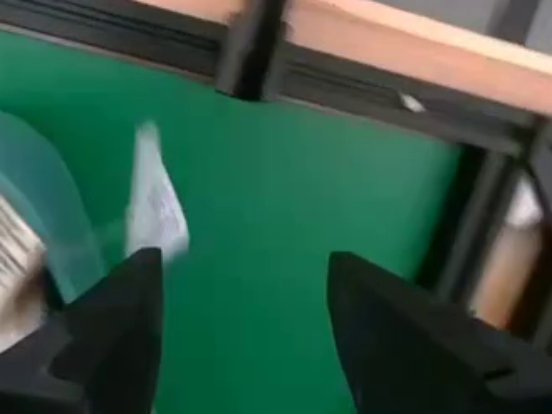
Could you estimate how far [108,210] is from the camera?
220 millimetres

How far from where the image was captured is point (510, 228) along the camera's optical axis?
0.863 ft

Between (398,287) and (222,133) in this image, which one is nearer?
(398,287)

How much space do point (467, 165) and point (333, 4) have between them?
0.301 ft

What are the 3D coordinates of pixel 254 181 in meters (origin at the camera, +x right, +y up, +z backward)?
(-0.010, 0.011, -0.234)

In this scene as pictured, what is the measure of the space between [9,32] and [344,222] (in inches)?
6.28

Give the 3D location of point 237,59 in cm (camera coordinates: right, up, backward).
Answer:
(-1.4, 5.3, -19.4)

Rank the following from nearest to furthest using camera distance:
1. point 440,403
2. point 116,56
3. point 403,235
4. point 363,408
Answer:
point 440,403 < point 363,408 < point 116,56 < point 403,235

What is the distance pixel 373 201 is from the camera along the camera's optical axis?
250mm

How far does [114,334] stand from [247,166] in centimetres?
16.6

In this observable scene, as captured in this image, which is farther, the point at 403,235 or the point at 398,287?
the point at 403,235

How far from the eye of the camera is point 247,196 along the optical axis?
0.771 ft

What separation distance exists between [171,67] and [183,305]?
0.106 metres

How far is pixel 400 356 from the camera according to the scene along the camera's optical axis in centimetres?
8.1

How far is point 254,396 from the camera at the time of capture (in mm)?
267

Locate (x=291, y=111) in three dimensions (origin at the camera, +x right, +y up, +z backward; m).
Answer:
(0.005, 0.040, -0.228)

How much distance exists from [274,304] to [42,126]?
129 mm

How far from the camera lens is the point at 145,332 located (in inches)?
3.35

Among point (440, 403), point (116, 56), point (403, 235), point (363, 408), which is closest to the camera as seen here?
point (440, 403)

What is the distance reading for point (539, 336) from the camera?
279 mm

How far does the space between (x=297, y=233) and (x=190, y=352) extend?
0.244ft

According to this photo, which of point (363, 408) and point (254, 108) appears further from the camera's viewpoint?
point (254, 108)

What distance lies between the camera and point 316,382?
273 mm
